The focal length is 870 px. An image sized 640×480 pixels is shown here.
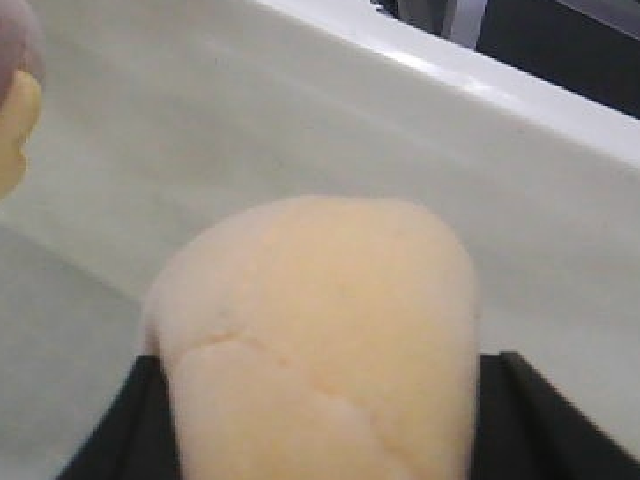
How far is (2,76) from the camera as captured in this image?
0.203 meters

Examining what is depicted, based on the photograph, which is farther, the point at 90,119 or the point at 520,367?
the point at 90,119

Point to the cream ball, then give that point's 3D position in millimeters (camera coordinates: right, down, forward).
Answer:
(328, 322), at (1, 9, 96)

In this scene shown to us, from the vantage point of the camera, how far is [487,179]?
0.669 ft

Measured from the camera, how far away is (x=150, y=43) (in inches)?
10.01

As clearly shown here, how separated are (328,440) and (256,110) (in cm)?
17.3

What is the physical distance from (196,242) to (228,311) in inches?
0.71

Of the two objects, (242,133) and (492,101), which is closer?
(492,101)

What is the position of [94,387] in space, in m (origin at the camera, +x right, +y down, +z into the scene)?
(-0.093, 0.060, 0.368)

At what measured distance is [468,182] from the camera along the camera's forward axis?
8.23 inches

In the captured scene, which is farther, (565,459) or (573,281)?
(573,281)

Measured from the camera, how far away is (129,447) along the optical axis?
9.3 centimetres

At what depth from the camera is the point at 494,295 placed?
0.230 metres

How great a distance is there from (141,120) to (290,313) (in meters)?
0.211

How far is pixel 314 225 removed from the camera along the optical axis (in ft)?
0.353

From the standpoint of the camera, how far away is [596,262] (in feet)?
0.653

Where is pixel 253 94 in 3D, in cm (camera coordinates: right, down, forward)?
(-1.9, -4.1, 24.4)
